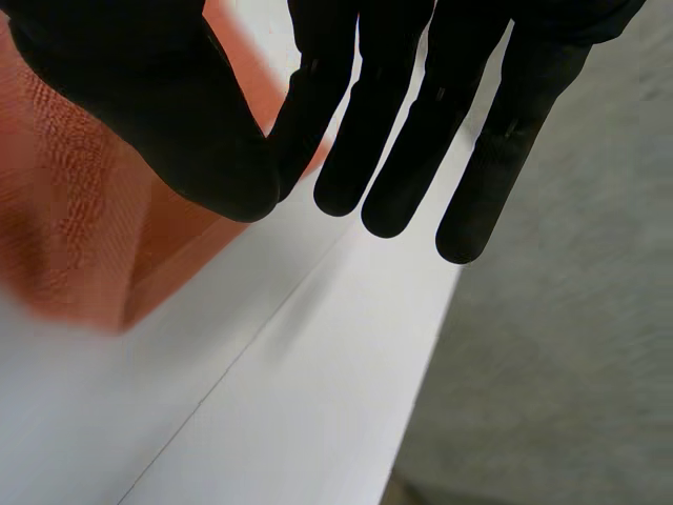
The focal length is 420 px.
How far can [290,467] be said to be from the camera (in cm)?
21.2

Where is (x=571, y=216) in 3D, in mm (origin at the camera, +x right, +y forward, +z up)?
(345, 594, 47)

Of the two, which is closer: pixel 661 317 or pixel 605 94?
pixel 605 94

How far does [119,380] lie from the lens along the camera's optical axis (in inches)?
6.60

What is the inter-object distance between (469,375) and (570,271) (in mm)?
330

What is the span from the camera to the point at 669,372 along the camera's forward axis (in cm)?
64.7

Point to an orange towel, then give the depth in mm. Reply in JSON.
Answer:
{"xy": [64, 220], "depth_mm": 171}

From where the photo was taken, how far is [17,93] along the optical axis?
6.79 inches

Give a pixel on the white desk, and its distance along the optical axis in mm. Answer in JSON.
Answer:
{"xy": [242, 411], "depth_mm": 202}

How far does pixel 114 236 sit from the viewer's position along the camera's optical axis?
183 millimetres

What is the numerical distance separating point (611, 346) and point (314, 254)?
0.632 metres

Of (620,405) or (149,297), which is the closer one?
(149,297)

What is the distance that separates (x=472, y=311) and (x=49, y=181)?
0.723m

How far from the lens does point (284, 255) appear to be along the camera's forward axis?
25.5 cm

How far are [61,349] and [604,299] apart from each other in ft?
2.329

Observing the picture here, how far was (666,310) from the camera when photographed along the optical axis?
0.599m

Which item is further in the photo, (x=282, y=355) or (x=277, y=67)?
(x=277, y=67)

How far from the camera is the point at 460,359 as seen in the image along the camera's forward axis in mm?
850

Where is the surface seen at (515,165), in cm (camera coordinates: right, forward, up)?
(5.0, 11.2, 2.3)
